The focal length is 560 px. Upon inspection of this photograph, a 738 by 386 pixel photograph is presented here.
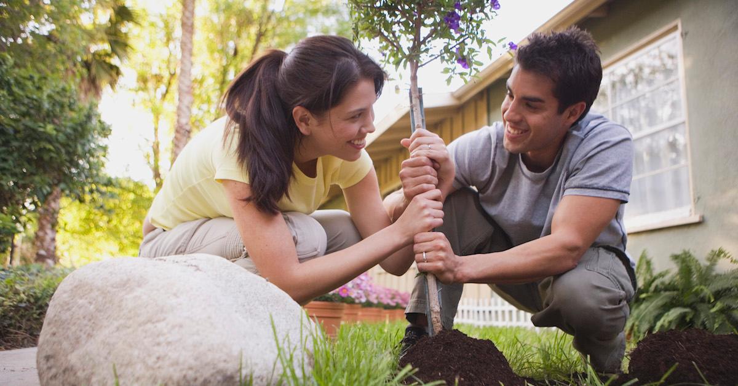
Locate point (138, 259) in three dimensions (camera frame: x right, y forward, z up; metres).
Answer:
(-0.85, 2.07, -0.24)

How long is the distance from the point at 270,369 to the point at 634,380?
1180 mm

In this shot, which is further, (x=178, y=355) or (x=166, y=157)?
(x=166, y=157)

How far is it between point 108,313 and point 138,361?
0.92 ft

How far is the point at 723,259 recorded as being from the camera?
5.21m

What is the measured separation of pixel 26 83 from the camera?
7223mm

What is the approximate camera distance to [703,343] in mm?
2084

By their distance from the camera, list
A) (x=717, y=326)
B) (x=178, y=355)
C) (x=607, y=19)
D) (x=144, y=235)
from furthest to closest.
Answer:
(x=607, y=19) > (x=717, y=326) > (x=144, y=235) > (x=178, y=355)

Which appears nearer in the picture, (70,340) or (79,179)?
(70,340)

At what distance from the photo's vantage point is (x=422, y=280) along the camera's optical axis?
2871mm

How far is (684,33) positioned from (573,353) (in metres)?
4.15

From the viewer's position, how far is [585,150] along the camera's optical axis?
8.96ft

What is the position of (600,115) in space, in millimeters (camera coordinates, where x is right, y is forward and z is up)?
(1232, 2990, 411)

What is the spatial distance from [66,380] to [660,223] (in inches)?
228

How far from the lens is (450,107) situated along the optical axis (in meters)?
10.1

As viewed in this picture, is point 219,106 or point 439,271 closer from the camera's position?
point 439,271

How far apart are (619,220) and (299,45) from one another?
184 cm

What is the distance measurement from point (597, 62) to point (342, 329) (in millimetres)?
1879

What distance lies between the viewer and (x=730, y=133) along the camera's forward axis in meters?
5.27

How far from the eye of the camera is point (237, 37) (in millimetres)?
19406

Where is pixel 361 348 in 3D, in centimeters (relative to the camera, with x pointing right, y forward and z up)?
(-3, 219, -61)

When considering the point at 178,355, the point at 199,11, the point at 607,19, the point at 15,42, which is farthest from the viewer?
the point at 199,11

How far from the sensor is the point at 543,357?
2779 millimetres
